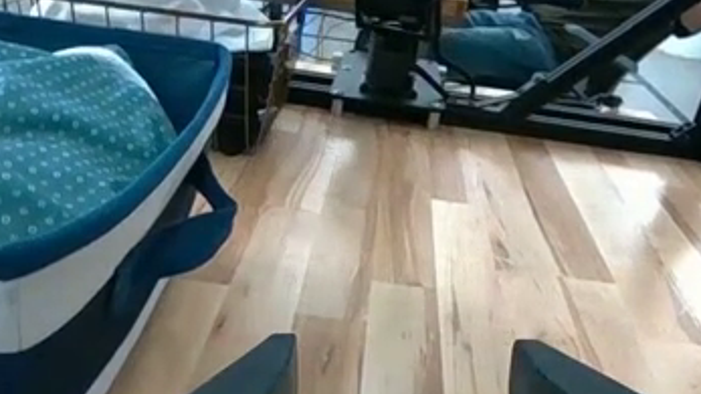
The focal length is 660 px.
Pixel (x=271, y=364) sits 91 mm from the camera.
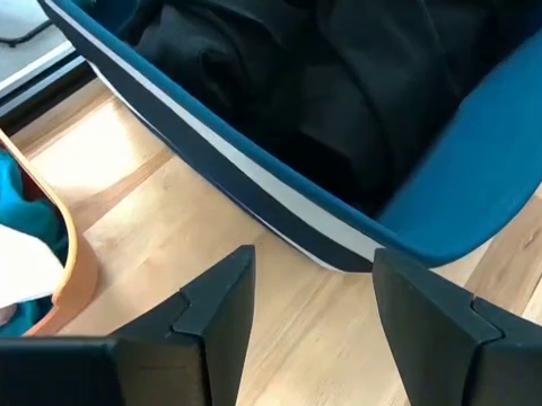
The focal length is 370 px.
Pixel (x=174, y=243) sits 259 mm from the camera.
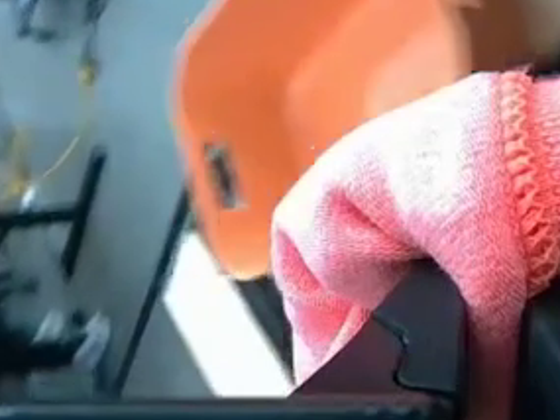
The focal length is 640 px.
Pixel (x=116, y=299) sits 3029 mm from the camera.
